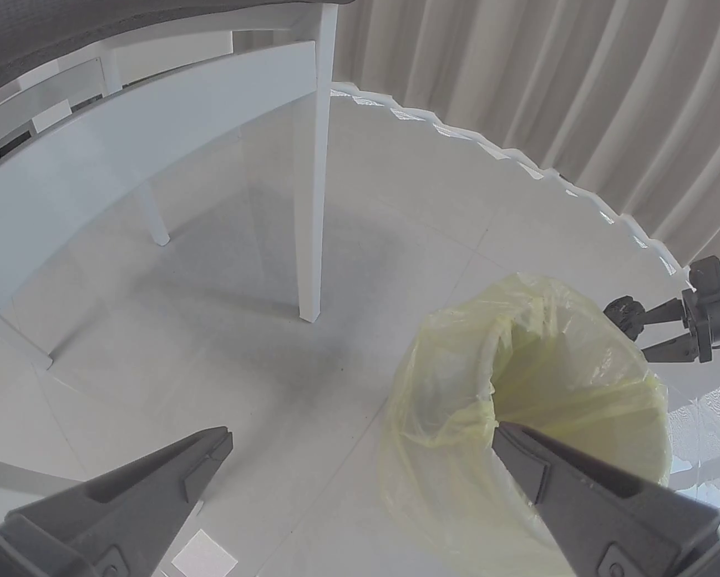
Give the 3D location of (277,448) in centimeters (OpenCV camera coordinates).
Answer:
(-11.5, 22.5, 36.4)

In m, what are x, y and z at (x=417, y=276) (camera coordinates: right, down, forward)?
(0.119, -0.025, 0.591)

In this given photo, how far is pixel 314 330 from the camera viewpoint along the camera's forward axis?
486 mm

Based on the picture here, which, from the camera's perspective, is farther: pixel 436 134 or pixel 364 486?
pixel 436 134

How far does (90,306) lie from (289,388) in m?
0.445

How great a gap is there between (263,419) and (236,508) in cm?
13.1

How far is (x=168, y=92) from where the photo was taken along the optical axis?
9.1cm

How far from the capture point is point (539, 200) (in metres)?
0.887

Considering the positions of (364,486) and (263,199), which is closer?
(364,486)

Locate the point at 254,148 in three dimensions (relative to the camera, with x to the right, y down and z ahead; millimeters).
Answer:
(-335, -449, 839)

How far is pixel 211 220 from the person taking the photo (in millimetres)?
615

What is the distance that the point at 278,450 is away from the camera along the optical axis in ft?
1.192

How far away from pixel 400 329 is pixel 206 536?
43.7 cm

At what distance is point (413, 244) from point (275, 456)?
1.650ft

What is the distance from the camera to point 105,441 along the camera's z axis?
313mm

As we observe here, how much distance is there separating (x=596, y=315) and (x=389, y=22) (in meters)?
1.390

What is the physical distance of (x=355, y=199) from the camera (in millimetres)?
724

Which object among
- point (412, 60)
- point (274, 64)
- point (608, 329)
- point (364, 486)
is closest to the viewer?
point (274, 64)

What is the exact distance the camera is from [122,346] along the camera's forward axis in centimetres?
40.9

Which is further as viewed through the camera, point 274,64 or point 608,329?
point 608,329

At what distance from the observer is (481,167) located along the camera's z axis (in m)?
0.956

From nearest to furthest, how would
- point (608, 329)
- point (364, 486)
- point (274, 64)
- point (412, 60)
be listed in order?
point (274, 64), point (608, 329), point (364, 486), point (412, 60)

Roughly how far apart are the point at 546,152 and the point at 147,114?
1.289 meters
